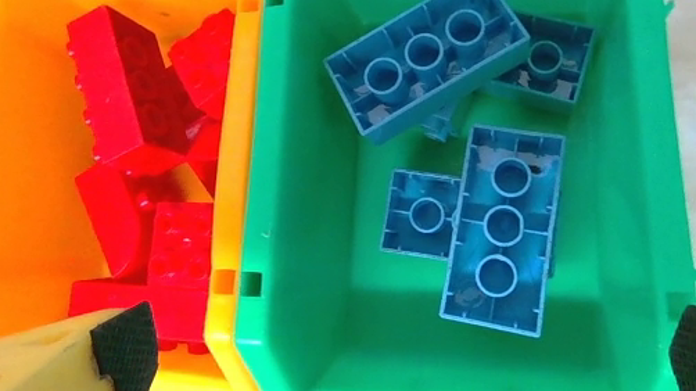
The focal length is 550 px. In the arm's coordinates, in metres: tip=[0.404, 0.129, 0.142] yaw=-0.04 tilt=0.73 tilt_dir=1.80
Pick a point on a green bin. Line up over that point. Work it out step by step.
Green bin: at (297, 139)
Spot straight below the gripper: (470, 306)
Gap right in the image ≈ -0.050 m
Gap up in the image ≈ 0.052 m
Image right, in the arm's axes = (cos(yaw), sin(yaw)) = (cos(-0.04), sin(-0.04)) = (0.999, -0.040)
Image up, in the arm's axes = (-sin(yaw), cos(yaw)) = (0.040, 0.999)
Move = gap right × image right + gap up × image up = -0.050 × (0.999, -0.040) + 0.052 × (0.040, 0.999) = (-0.048, 0.054) m
Goal = tip + move = (0.404, 0.129) + (-0.048, 0.054) = (0.356, 0.183) m
Distance to move = √((-0.048)² + 0.054²) = 0.072 m
Already lined up (within 0.02 m)? 0.072 ≥ 0.02, so no
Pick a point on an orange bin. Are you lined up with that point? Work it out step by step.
Orange bin: at (20, 71)
Spot straight below the gripper: (470, 306)
Gap right in the image ≈ -0.180 m
Gap up in the image ≈ 0.091 m
Image right, in the arm's axes = (cos(yaw), sin(yaw)) = (cos(-0.04), sin(-0.04)) = (0.999, -0.040)
Image up, in the arm's axes = (-sin(yaw), cos(yaw)) = (0.040, 0.999)
Move = gap right × image right + gap up × image up = -0.180 × (0.999, -0.040) + 0.091 × (0.040, 0.999) = (-0.176, 0.098) m
Goal = tip + move = (0.404, 0.129) + (-0.176, 0.098) = (0.228, 0.227) m
Distance to move = √((-0.176)² + 0.098²) = 0.201 m
Lined up (within 0.02 m)? 0.201 ≥ 0.02, so no
